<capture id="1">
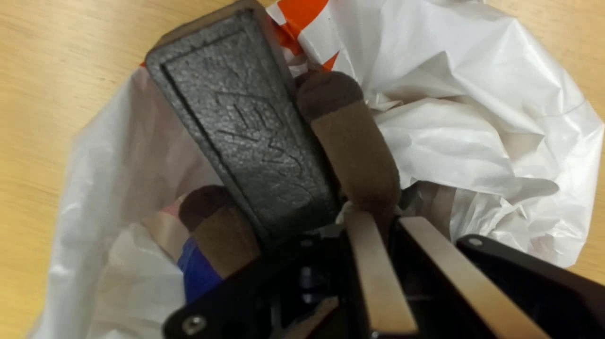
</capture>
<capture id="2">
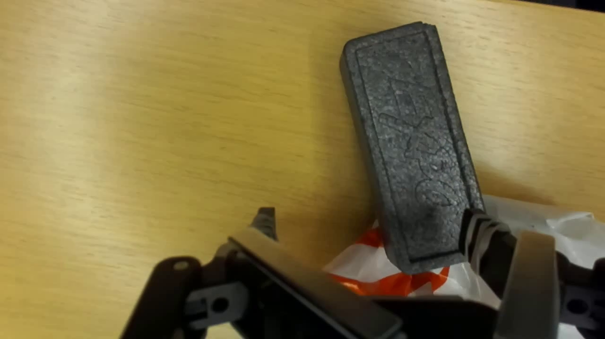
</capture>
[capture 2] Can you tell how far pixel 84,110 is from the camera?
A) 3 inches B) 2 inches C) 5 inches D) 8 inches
D) 8 inches
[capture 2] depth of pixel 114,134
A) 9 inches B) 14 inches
A) 9 inches
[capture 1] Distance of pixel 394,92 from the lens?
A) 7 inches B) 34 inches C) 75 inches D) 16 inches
A) 7 inches
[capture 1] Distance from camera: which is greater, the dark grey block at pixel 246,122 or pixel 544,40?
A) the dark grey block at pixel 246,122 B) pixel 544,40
B) pixel 544,40
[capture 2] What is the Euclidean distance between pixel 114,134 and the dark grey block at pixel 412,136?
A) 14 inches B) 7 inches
B) 7 inches
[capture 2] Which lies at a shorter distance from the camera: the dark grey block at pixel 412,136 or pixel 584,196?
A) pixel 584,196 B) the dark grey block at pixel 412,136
B) the dark grey block at pixel 412,136
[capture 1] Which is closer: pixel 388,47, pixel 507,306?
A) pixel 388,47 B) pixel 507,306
B) pixel 507,306
